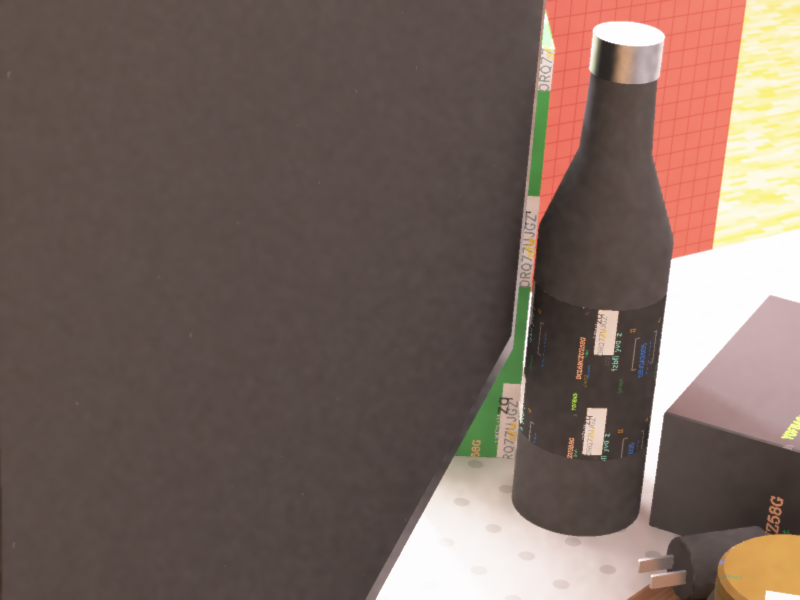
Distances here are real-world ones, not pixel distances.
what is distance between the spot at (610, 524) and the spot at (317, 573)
31.3cm

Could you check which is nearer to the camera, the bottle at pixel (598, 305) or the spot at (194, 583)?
the spot at (194, 583)

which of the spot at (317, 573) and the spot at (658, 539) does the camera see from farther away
the spot at (658, 539)

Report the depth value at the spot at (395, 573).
100.8cm

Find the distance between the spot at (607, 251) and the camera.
98.5cm

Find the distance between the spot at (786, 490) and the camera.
101.7cm

